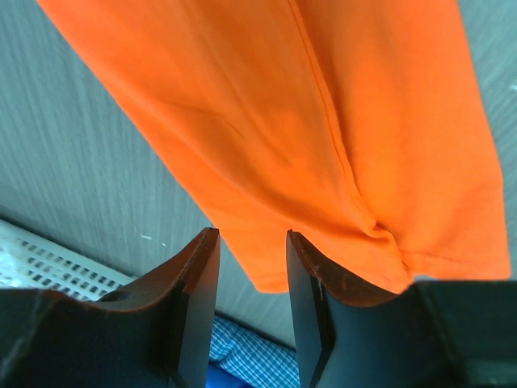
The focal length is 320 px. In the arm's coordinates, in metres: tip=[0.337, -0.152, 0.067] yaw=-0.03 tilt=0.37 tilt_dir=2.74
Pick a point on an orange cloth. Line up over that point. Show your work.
Orange cloth: at (324, 119)
Going straight down, the gripper lands at: (279, 176)
Gap right in the picture: about 0.020 m
Gap up in the picture: about 0.040 m
Picture right, in the arm's axes = (cos(yaw), sin(yaw)) = (cos(-0.03), sin(-0.03)) = (1.000, -0.030)
Picture up, in the arm's axes = (-sin(yaw), cos(yaw)) = (0.030, 1.000)
Move = gap right * picture right + gap up * picture up = 0.020 * (1.000, -0.030) + 0.040 * (0.030, 1.000) = (0.021, 0.039) m
Target = tip + move = (0.337, -0.152) + (0.021, 0.039) = (0.358, -0.113) m
Length of the move = sqrt(0.021^2 + 0.039^2) = 0.044 m
Lined up before moving (within 0.02 m)? 0.044 >= 0.02, so no
